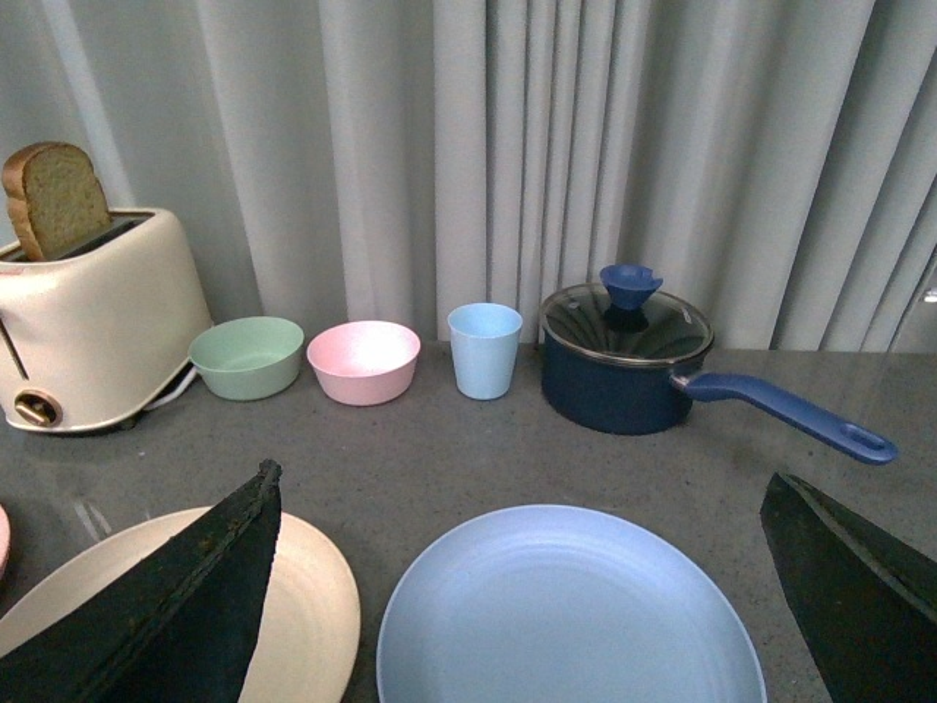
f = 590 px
Quick one: depth of the light blue plate at (x=571, y=617), in centimeters? 38.5 cm.
Relative to the hand, does the light blue plate at (x=571, y=617) fall on the left or right? Right.
I need to know whether the cream-beige plate at (x=300, y=617) is less than 64 cm from the hand's fingertips. Yes.
Checking alignment with the long handle: does the arm go left or right? Right.
How far back from the lens is the long handle, in centimeters? 44.3 cm.
Would you say the end effector should go up or down, in its camera view, to point directly at the light blue plate at (x=571, y=617)? Down.
